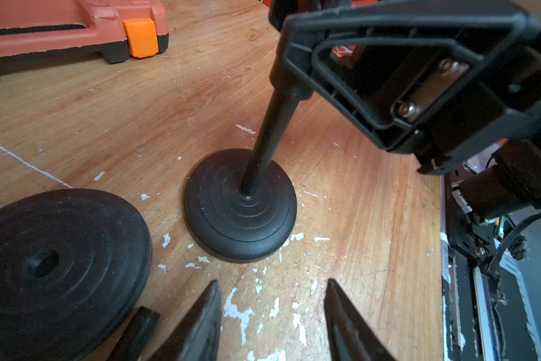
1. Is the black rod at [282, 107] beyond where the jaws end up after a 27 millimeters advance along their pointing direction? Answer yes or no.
Yes.
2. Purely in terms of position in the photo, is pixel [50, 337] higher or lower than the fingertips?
Lower.
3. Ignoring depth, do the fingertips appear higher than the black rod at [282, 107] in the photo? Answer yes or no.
No.
